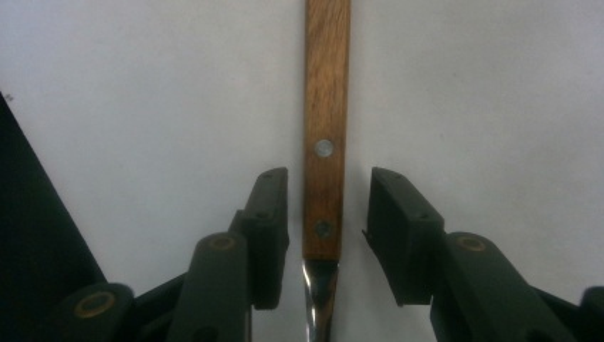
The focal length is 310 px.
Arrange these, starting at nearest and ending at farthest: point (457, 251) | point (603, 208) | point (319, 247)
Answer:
point (457, 251)
point (319, 247)
point (603, 208)

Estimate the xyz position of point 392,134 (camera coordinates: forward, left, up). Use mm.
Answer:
(117, -34, 14)

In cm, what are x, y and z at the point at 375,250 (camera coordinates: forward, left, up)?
(8.9, -2.1, -2.3)

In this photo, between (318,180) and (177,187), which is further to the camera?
(177,187)

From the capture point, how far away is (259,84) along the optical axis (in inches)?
4.68

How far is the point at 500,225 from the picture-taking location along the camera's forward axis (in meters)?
0.115

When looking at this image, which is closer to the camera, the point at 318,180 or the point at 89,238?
the point at 318,180

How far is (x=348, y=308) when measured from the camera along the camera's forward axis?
117 mm

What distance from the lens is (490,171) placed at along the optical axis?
11.5 cm

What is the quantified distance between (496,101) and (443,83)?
21 millimetres

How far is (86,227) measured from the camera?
12.2 centimetres

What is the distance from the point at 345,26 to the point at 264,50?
0.033 meters

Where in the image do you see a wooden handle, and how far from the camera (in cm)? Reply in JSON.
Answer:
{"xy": [326, 107], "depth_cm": 10.6}

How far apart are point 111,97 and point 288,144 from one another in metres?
0.073

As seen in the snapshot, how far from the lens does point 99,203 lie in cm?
12.2

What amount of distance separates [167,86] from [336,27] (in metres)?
0.068

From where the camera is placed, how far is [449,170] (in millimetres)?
116

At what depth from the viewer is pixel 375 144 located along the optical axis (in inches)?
4.60
